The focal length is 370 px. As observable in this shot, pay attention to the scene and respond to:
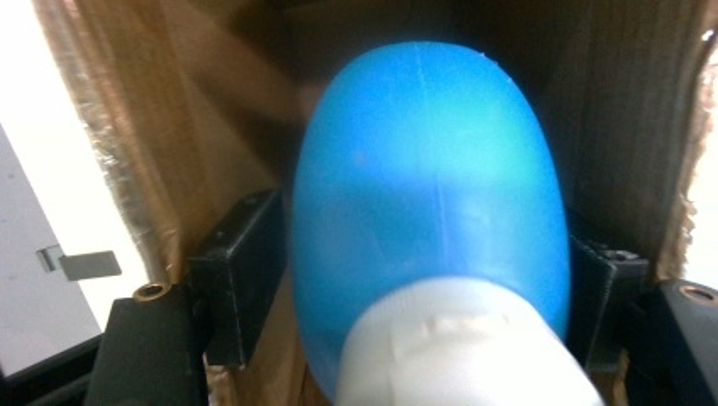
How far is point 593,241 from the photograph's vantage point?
0.224ft

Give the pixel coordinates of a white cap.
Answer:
(461, 347)

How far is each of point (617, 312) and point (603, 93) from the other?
0.045 metres

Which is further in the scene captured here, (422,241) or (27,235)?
(27,235)

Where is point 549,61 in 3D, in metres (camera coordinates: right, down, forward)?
(0.051, -0.038, 0.098)

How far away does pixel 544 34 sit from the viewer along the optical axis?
0.327 feet

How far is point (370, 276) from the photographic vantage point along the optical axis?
6.3 cm

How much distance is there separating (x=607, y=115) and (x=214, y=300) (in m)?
0.087

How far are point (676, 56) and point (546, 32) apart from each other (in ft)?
0.144

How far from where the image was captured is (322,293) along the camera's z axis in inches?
2.64

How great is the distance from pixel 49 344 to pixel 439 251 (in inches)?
16.53

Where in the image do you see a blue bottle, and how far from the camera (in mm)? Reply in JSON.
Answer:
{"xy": [429, 203], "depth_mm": 62}

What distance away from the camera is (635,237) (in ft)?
0.212

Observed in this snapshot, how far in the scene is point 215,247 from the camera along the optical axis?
0.066 meters

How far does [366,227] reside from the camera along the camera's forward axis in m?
0.064

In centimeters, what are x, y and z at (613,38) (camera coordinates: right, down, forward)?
(5.1, -3.3, 7.3)

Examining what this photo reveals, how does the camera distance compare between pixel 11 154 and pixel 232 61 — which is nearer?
pixel 232 61

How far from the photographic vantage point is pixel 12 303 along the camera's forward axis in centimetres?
31.8

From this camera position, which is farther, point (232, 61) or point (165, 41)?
point (232, 61)
